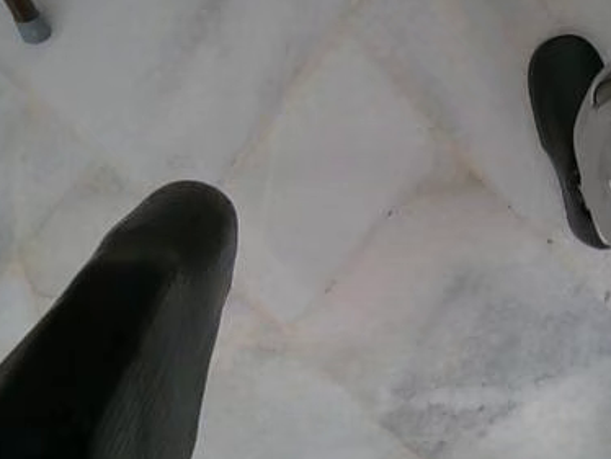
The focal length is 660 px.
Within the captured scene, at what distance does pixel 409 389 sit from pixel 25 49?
486mm

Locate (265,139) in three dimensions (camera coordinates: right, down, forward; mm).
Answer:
(-35, -83, 607)

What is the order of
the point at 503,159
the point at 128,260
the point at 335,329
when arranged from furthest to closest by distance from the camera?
the point at 335,329 > the point at 503,159 > the point at 128,260

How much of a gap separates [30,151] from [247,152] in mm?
216

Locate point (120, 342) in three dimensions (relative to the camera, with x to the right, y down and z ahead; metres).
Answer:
(-0.018, 0.011, 0.068)

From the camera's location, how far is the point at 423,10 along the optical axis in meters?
0.549

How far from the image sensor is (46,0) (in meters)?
0.616

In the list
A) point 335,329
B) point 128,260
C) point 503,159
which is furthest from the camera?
point 335,329

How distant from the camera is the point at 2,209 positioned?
0.683m

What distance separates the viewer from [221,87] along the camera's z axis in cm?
60.3

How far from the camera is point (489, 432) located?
2.058ft

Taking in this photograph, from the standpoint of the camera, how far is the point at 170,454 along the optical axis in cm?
7.9

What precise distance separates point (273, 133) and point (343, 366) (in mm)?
236

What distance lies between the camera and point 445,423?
0.635m

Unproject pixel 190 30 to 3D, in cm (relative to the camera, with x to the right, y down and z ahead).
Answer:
(-10.3, -18.0, 59.6)

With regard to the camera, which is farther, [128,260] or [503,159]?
[503,159]

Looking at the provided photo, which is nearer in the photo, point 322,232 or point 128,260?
point 128,260

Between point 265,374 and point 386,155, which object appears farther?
point 265,374

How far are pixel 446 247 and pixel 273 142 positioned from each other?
0.187m

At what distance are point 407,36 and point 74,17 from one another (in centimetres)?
30.6

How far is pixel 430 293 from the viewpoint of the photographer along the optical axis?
1.999ft

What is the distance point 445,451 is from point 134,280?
62.5 centimetres

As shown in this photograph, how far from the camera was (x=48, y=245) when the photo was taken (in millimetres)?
681
